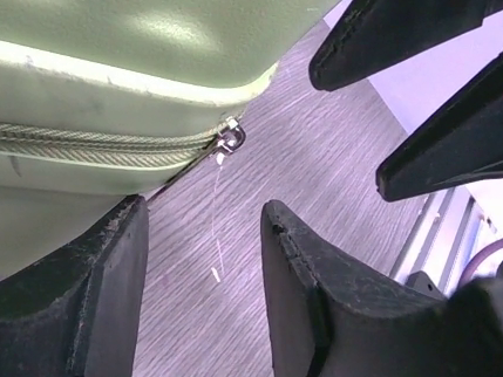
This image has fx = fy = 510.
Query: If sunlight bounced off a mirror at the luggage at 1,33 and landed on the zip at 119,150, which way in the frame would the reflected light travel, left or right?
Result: right
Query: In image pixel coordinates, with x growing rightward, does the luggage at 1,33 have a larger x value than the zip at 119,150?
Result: no
